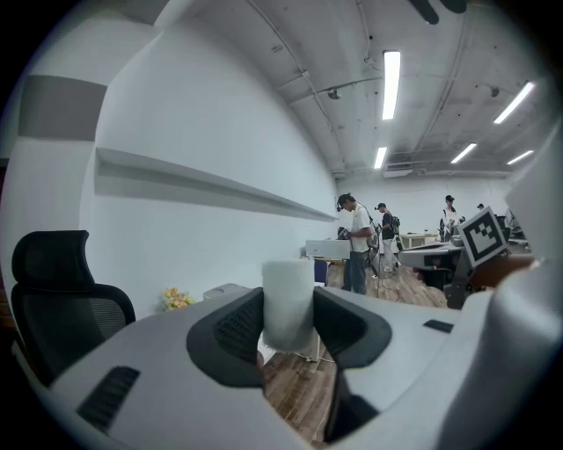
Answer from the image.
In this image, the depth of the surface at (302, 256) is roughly 7 ft.
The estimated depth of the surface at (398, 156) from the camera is 10 ft.
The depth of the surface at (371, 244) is 5 ft.
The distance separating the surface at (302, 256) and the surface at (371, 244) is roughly 3 ft.
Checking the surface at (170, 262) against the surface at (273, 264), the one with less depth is the surface at (273, 264).
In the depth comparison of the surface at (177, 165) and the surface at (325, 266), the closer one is the surface at (177, 165).
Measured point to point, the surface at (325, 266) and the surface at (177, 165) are 4 ft apart.
